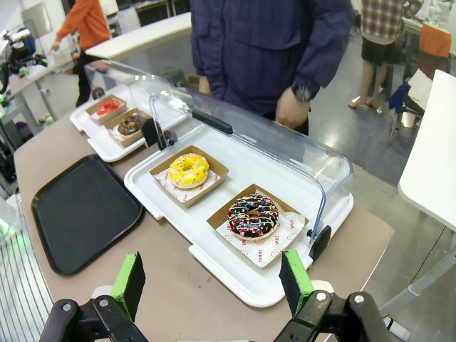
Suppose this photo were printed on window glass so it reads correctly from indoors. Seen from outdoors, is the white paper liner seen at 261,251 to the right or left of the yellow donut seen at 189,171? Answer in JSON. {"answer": "left"}
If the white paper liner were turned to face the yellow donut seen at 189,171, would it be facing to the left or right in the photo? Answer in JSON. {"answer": "left"}
